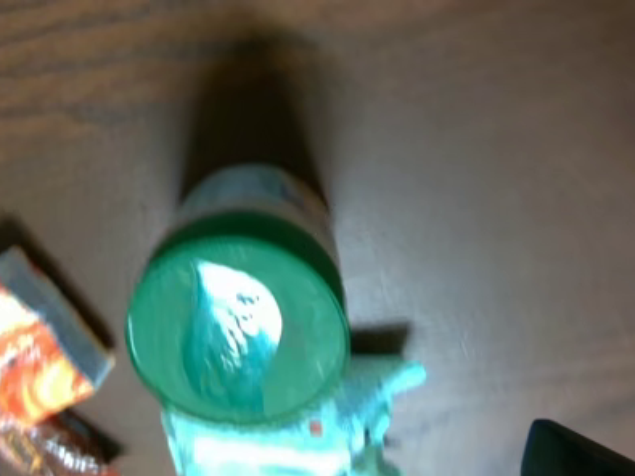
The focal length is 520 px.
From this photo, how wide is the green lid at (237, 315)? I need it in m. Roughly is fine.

I'd put it at 0.06 metres.

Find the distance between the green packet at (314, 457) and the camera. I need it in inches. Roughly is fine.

Roughly 9 inches from the viewpoint.

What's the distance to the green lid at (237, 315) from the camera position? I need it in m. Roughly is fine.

The camera is 0.15 metres from the green lid at (237, 315).

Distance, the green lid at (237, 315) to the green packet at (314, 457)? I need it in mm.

114 millimetres

